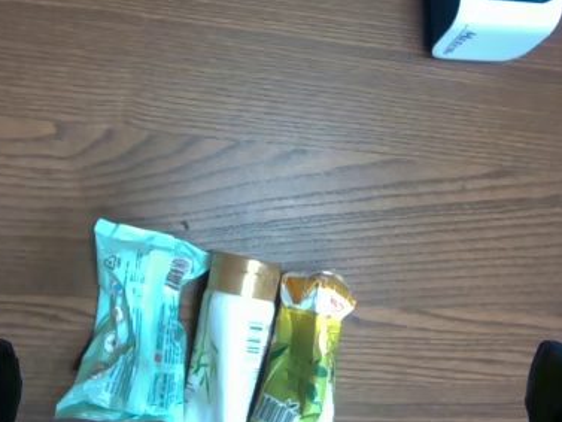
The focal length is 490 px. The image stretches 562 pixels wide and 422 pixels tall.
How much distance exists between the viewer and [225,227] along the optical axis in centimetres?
35.9

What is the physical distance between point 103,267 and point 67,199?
0.059 m

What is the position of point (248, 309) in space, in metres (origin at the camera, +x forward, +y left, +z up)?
(0.308, 0.021, -0.062)

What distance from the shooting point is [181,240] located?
0.339 meters

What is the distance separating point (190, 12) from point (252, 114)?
0.092m

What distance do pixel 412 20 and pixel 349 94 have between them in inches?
3.54

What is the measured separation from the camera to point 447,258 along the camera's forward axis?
399mm

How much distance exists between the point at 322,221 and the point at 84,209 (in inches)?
6.92

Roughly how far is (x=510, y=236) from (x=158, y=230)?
0.289 metres

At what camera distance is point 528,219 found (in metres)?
0.418

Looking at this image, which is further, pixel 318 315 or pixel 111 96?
pixel 111 96

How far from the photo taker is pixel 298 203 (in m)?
0.373

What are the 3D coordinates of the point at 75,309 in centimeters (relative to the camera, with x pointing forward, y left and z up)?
(33.1, 14.2, -6.8)

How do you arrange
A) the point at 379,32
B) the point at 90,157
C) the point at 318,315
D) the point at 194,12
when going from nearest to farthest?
the point at 318,315
the point at 90,157
the point at 194,12
the point at 379,32

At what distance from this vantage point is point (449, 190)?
15.88 inches

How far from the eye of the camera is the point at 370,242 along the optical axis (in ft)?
1.261

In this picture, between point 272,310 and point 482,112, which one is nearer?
point 272,310

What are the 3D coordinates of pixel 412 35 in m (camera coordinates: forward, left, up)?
(0.407, -0.111, 0.149)

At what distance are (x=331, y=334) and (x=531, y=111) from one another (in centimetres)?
27.3

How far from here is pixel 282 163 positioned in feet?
1.224

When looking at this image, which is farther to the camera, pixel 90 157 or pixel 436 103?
pixel 436 103

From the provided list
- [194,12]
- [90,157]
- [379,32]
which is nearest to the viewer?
[90,157]

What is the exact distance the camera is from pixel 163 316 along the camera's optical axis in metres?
0.314
